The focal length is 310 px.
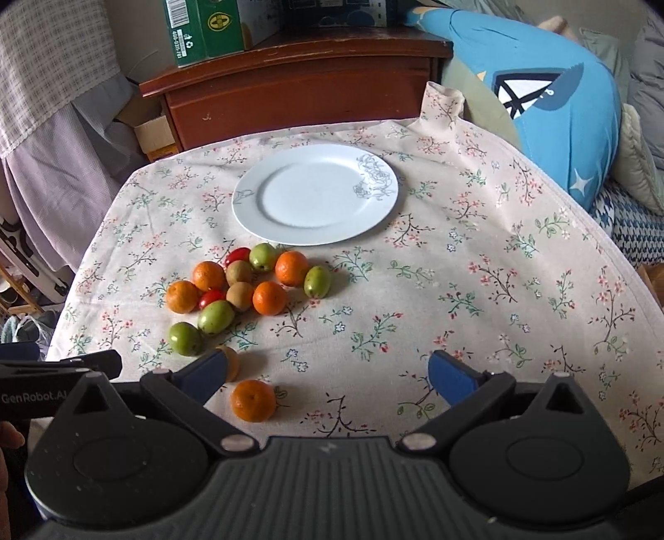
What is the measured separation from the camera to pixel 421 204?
0.346m

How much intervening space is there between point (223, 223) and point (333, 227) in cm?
13.8

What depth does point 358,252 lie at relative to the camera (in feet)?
1.006

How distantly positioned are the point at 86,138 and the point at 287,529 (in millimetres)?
717

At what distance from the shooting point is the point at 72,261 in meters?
0.557

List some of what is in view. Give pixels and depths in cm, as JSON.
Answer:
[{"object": "tabletop", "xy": [498, 258], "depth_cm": 28.7}, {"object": "plate", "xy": [248, 207], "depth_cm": 35.6}]

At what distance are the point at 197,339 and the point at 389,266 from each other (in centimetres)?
19.0

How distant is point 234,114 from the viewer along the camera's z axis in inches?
17.05

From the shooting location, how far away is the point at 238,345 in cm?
25.6

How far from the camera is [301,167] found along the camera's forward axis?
0.411m

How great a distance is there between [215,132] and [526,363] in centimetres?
53.3

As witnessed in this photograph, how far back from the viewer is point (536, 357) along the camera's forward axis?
0.712 ft

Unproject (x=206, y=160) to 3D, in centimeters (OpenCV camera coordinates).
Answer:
(-20.4, -20.1, 46.3)

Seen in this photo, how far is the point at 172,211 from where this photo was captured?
0.392 meters

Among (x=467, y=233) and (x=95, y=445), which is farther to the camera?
(x=467, y=233)

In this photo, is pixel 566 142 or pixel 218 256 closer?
pixel 566 142

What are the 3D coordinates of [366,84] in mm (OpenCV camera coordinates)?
(60, -308, 414)

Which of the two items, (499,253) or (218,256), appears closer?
(499,253)
